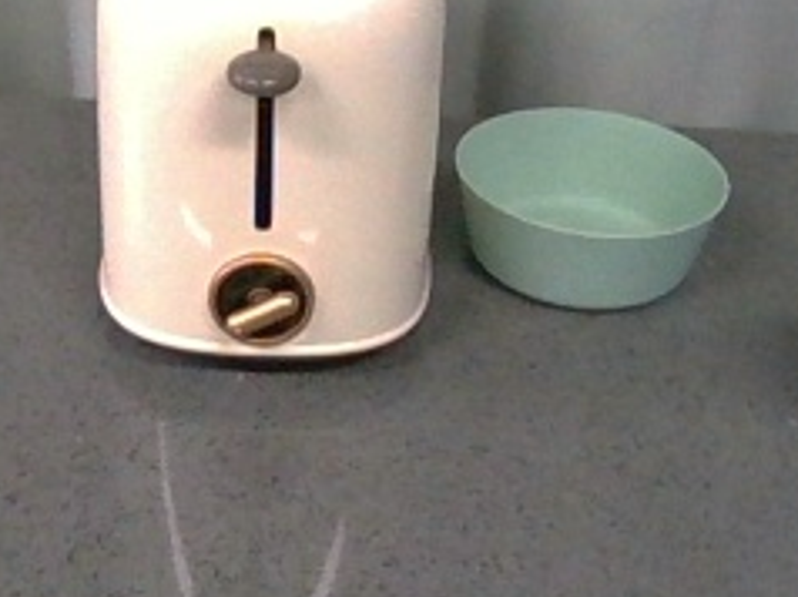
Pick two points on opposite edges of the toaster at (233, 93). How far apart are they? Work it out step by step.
True span ≈ 12.2 cm
Endpoints: (98, 93), (437, 93)
Span in pixels = 437 - 98 = 339 px
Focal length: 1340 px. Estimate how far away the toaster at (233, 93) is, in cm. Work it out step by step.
Distance from the camera = focal length × true span / span in pixels = 1340 × 12.2 / 339 = 48.2 cm
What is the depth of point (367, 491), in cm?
47.8
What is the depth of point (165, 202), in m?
0.491
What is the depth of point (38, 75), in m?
0.782
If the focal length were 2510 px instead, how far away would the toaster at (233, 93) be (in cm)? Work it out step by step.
Distance from the camera = focal length × true span / span in pixels = 2510 × 12.2 / 339 = 90.3 cm
